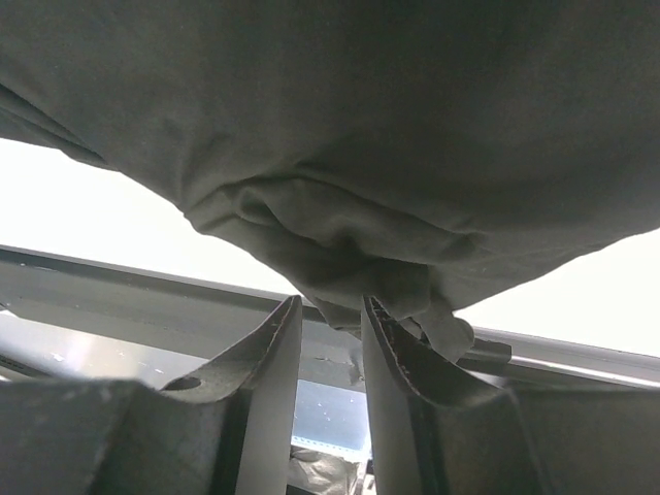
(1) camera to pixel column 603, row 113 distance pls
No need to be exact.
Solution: 11cm.
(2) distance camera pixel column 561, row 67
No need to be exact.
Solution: 10cm.
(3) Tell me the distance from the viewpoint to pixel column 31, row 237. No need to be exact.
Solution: 28cm.
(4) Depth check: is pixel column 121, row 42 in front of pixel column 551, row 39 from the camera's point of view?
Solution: Nope.
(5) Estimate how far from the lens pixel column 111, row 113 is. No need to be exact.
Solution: 15cm.
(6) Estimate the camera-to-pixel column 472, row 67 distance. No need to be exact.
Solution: 11cm.
